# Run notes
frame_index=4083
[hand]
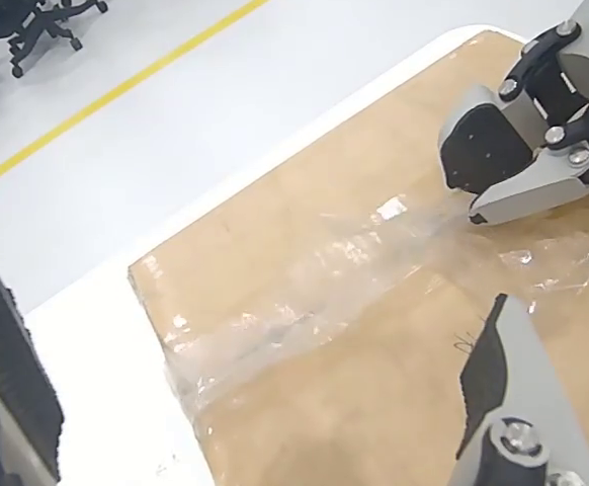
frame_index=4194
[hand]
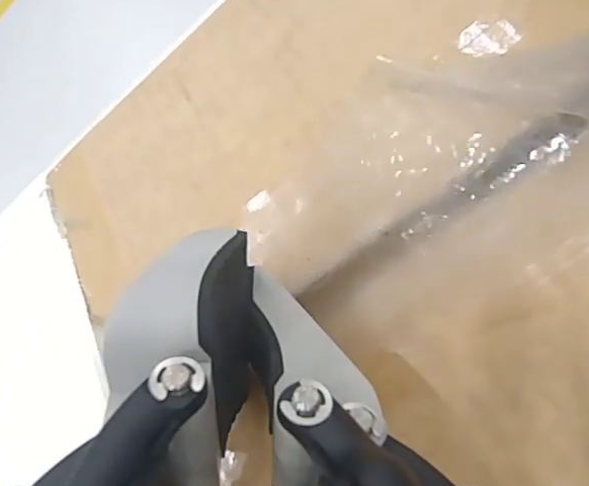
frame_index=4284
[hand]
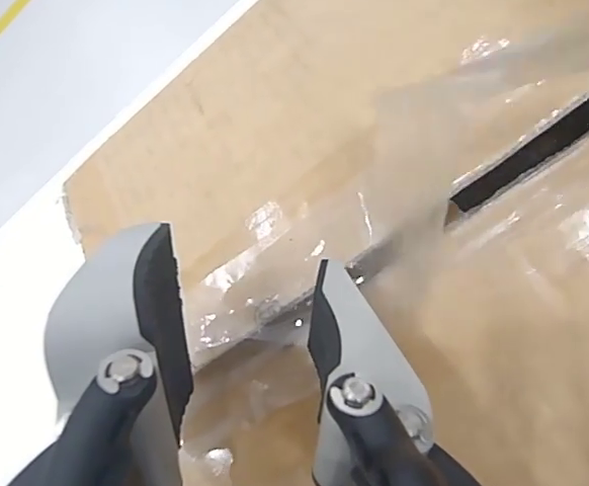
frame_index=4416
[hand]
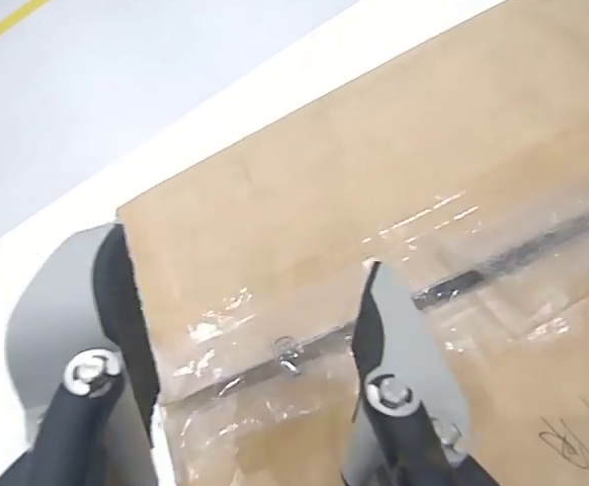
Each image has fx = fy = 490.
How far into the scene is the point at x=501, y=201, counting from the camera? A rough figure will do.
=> 0.2 m
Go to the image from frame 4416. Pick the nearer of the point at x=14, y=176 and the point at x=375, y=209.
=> The point at x=375, y=209
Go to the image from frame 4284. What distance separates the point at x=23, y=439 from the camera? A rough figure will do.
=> 0.4 m
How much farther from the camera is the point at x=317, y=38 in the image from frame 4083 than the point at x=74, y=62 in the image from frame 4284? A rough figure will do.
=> 0.4 m
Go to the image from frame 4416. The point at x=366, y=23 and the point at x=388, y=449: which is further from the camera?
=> The point at x=366, y=23
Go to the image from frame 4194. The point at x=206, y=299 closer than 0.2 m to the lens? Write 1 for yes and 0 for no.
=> 1
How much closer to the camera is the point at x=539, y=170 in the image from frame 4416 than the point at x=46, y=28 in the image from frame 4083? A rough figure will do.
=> 2.6 m
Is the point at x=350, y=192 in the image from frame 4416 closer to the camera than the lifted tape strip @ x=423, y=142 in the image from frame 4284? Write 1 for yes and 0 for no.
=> 0
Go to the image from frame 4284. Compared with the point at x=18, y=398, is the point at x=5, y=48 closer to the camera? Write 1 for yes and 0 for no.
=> 0
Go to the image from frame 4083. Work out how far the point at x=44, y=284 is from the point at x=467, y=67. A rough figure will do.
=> 1.5 m
